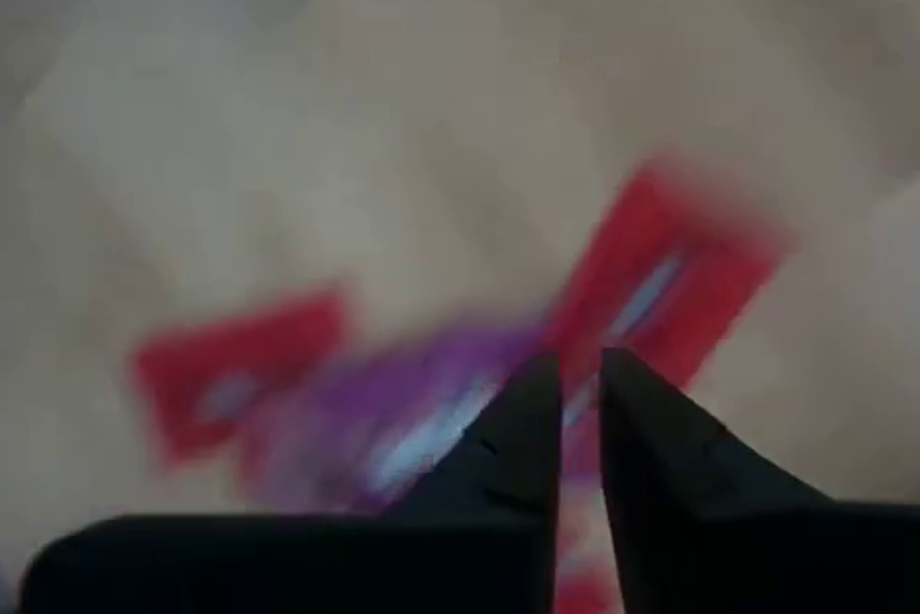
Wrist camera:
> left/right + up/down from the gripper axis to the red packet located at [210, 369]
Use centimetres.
14.0 cm to the left; 8.7 cm down.
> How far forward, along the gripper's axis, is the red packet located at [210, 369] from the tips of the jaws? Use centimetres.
15.2 cm.
